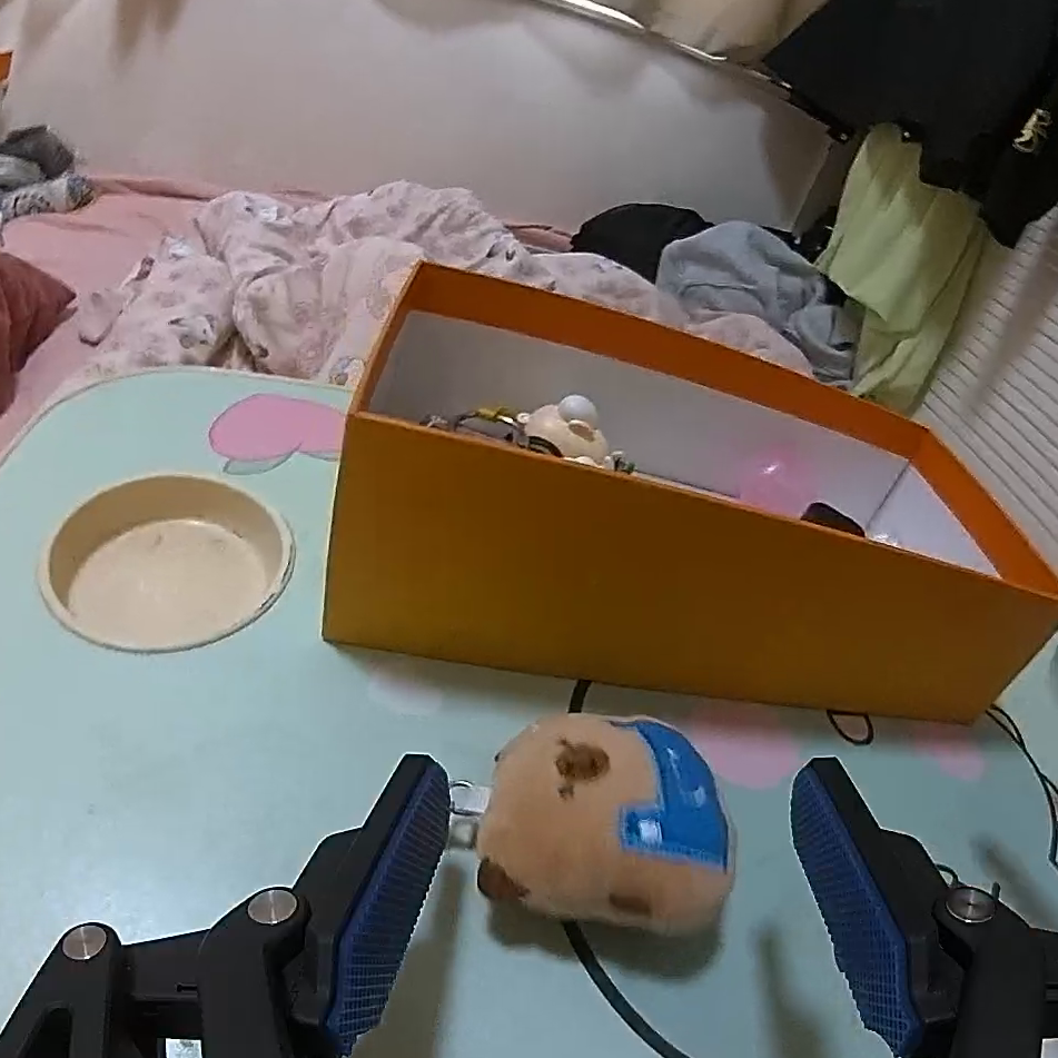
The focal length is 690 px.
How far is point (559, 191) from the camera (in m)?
1.268
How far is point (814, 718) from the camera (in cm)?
21.5
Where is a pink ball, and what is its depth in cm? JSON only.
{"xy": [777, 475], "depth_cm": 30.0}
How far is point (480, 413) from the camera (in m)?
0.232
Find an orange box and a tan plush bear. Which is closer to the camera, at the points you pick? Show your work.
Orange box: pixel (676, 597), depth ≈ 16.8 cm
Tan plush bear: pixel (610, 831), depth ≈ 12.1 cm
Depths: 12.1 < 16.8
Closer to the camera: tan plush bear
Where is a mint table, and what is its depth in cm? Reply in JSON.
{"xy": [65, 798], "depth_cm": 10.6}
